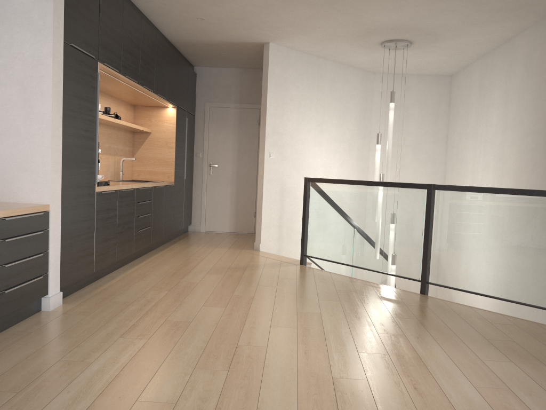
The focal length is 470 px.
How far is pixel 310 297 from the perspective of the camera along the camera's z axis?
4.01m

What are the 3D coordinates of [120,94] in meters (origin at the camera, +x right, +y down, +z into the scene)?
(-1.80, -1.31, 5.60)

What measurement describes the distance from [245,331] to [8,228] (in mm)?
1575

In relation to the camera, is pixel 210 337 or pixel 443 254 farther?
pixel 443 254

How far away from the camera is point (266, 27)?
5445mm

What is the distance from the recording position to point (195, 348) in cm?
275

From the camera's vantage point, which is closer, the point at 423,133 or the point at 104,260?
the point at 104,260

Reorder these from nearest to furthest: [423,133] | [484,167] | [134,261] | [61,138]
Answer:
1. [61,138]
2. [134,261]
3. [484,167]
4. [423,133]

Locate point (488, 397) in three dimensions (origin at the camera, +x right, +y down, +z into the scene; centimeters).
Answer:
(105, 93, 230)

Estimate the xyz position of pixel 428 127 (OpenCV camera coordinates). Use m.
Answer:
(2.51, -1.25, 7.60)

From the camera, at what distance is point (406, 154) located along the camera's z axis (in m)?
7.65

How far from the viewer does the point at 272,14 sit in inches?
196

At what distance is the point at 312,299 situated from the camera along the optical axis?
3939mm

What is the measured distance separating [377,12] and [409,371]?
3.63m

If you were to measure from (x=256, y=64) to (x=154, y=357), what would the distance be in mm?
5634

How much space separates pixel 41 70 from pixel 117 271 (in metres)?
2.13

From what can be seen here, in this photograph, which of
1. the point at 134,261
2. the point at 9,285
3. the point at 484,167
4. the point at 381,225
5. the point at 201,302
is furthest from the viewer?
the point at 484,167

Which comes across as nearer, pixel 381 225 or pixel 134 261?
pixel 381 225

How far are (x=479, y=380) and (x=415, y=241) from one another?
1988 mm

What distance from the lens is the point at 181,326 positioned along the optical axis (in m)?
3.11

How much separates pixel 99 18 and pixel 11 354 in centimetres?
273

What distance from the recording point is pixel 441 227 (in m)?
4.17

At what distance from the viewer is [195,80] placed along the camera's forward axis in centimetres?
768
